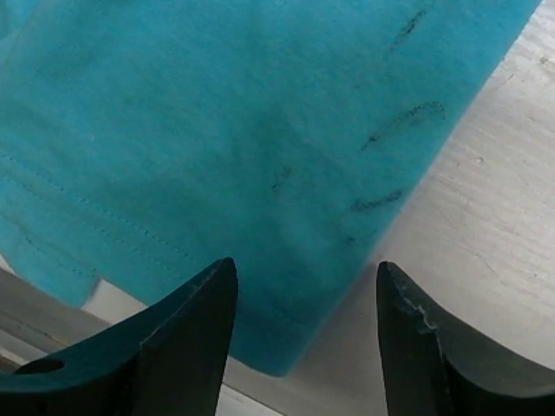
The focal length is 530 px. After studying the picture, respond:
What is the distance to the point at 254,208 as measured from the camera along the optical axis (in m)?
0.150

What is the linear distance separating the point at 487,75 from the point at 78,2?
10.6 centimetres

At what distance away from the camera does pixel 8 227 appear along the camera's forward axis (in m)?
0.170

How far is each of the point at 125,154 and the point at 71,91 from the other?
22mm

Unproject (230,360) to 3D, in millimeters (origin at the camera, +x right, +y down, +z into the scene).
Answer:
(-15, 50, 173)

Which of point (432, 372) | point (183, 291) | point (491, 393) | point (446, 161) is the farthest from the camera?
point (446, 161)

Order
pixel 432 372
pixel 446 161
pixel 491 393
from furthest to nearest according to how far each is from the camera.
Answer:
1. pixel 446 161
2. pixel 432 372
3. pixel 491 393

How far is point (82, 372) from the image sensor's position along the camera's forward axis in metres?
0.076

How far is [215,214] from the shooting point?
6.03 inches

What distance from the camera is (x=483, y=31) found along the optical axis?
0.415ft

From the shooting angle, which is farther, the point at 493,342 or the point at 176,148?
the point at 176,148

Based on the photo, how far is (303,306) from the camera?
0.156 meters

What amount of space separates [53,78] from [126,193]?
37 mm

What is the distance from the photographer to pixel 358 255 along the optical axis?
0.487ft

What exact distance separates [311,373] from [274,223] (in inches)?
2.08

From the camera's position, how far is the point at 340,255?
0.149m

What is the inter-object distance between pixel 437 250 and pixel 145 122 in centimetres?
9.0

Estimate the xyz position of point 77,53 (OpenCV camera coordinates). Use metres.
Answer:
(-0.053, -0.042, 0.147)

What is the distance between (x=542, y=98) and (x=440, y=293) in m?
0.061

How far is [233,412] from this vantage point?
0.179 m

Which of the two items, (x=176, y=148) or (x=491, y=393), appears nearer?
(x=491, y=393)

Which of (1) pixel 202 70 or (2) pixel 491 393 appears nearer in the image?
(2) pixel 491 393

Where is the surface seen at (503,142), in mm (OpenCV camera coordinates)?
(61, -18, 137)
